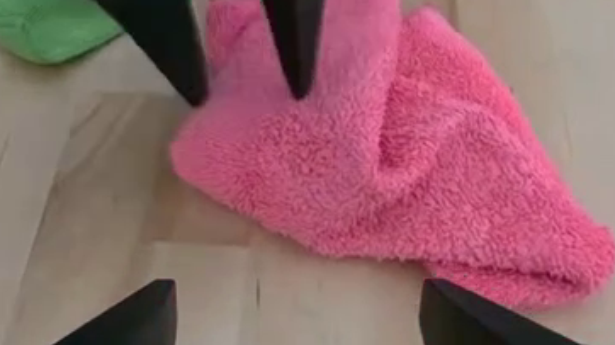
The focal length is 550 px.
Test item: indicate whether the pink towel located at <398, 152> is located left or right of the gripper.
Right.
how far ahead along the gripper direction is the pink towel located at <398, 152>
Roughly 11 centimeters.
